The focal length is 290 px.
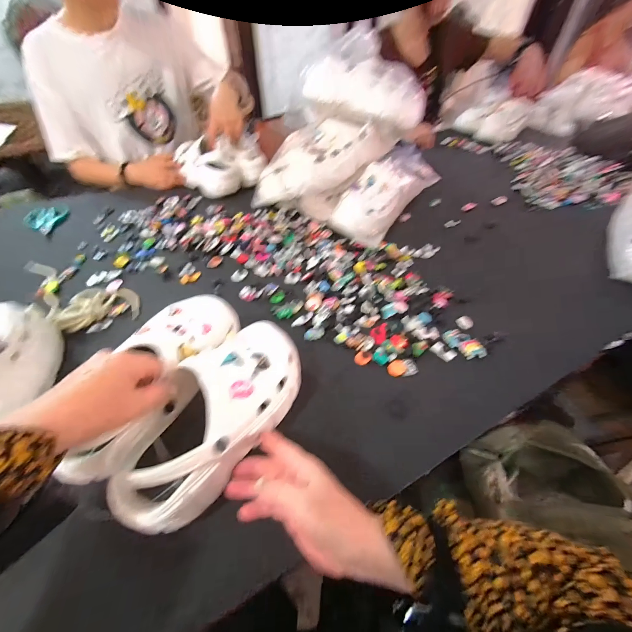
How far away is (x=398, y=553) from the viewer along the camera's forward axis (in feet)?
0.78

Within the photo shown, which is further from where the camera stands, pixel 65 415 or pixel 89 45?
pixel 89 45

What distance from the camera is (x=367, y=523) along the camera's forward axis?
0.25 meters

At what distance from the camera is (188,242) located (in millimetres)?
661

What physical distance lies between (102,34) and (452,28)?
141.0cm

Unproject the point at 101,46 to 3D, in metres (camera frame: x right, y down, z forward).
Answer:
(-0.570, -0.717, 0.770)

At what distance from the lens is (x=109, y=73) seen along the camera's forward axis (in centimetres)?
80.8

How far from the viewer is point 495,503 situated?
624 mm

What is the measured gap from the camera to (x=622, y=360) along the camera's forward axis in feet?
3.63

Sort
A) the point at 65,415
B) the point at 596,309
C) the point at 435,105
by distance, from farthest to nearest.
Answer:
the point at 435,105 → the point at 596,309 → the point at 65,415

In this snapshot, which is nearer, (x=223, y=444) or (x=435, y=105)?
(x=223, y=444)

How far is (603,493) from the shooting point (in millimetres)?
674

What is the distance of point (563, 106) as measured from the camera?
1514 millimetres

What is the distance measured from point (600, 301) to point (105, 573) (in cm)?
89.2

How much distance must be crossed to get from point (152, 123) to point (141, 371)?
3.172ft

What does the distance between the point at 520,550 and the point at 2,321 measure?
0.65 meters

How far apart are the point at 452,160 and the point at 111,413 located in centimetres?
135.7

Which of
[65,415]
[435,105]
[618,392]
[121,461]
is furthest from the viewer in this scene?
[435,105]

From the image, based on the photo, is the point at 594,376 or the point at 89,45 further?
the point at 594,376

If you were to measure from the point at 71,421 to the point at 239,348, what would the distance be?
0.17 meters

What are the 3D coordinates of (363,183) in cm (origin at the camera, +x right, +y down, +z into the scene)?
(10.8, -30.4, 66.5)

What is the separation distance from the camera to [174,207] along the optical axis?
2.484 ft

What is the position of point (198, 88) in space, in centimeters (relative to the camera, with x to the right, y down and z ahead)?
(-38.8, -75.3, 95.7)
